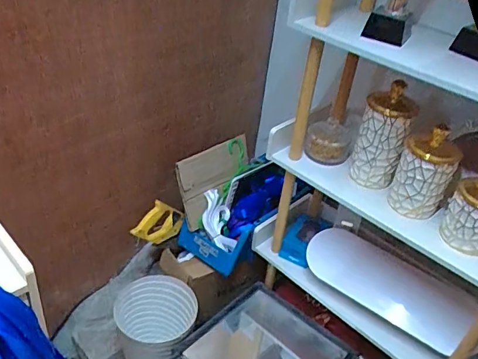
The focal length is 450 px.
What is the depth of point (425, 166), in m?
0.847
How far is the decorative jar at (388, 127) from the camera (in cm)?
95.9
